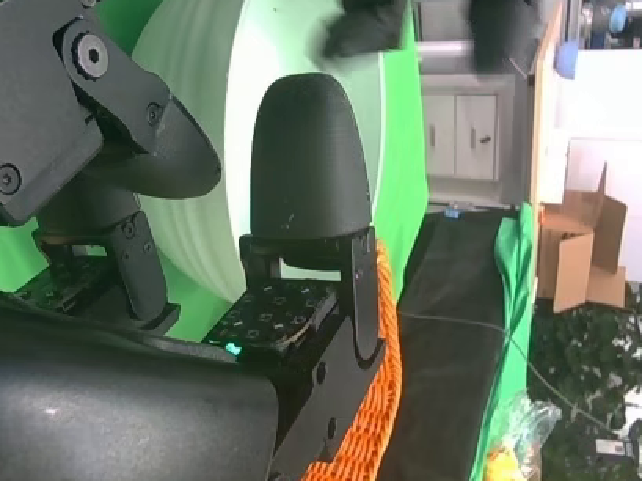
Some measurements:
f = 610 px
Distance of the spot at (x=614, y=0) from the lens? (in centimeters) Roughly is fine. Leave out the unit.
291
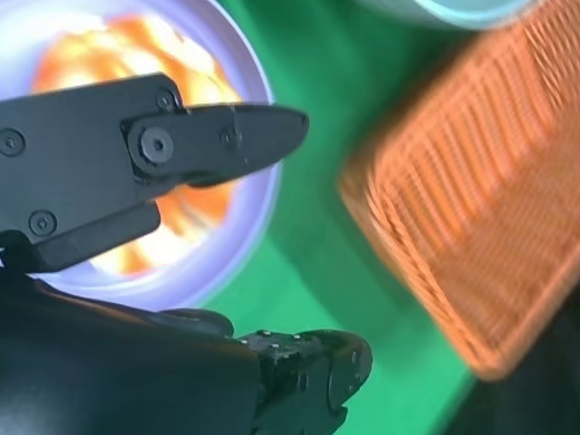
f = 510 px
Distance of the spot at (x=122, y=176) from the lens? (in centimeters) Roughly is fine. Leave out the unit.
10
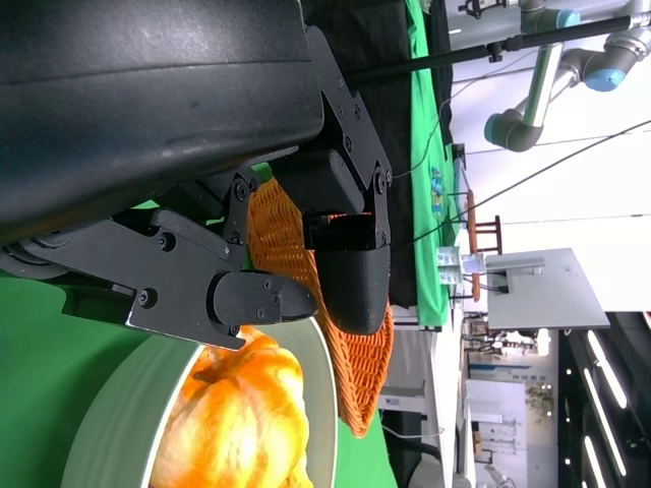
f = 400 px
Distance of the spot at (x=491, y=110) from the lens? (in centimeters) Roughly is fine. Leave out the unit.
177
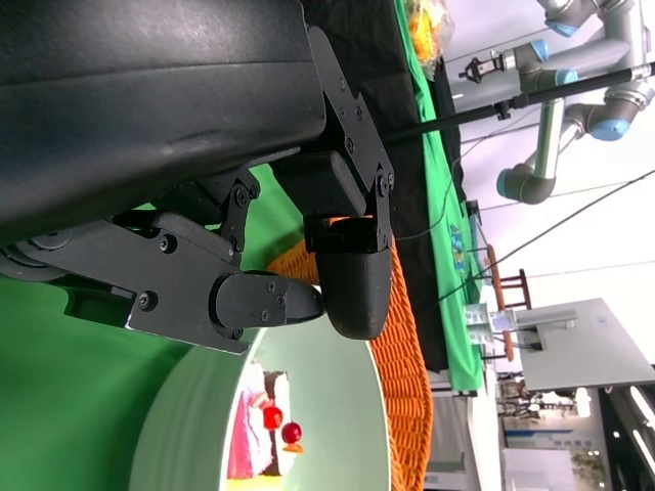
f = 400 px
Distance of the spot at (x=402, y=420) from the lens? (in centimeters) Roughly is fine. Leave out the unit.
49
